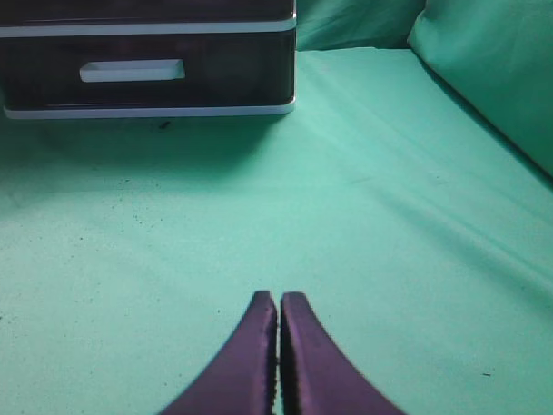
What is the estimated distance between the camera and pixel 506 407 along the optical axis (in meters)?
0.24

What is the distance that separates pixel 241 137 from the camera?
0.46 meters

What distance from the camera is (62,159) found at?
0.44m

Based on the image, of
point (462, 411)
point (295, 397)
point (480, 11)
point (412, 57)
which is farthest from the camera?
point (412, 57)

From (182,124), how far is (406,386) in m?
0.34

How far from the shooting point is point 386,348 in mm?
272

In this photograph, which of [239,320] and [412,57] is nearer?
[239,320]

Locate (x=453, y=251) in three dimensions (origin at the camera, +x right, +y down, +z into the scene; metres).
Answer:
(0.129, 0.032, 0.327)

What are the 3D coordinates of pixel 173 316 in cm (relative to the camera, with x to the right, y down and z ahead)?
(-6.7, 7.1, 29.5)

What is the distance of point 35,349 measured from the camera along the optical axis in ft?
0.92

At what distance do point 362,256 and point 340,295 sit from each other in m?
0.04

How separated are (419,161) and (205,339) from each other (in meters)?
0.25

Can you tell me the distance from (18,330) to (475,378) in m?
0.28

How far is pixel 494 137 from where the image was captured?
43.8 cm

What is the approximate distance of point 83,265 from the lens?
333 mm

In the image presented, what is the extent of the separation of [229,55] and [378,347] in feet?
1.04

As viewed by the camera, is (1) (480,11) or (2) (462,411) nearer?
(2) (462,411)

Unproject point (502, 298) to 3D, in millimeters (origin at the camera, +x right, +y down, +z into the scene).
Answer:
(147, 59, 295)

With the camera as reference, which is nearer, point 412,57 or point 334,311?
point 334,311

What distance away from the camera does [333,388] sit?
0.245 feet

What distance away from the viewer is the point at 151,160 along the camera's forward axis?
0.43 m

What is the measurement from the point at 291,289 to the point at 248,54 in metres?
0.26

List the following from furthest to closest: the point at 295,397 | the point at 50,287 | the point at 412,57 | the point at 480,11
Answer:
the point at 412,57
the point at 480,11
the point at 50,287
the point at 295,397
